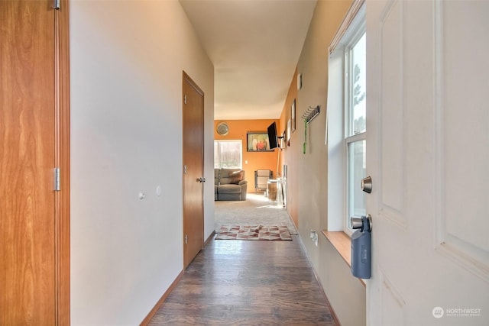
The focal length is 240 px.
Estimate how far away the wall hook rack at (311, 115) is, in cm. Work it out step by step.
Endpoints: (303, 121), (320, 106)
Physical size ≈ 22.5 cm
Size in the image = sqrt((320 - 303)^2 + (121 - 106)^2) = 23 px
Distance = focal length * physical size / size in the image = 240 * 22.5 / 23 = 234.8 cm
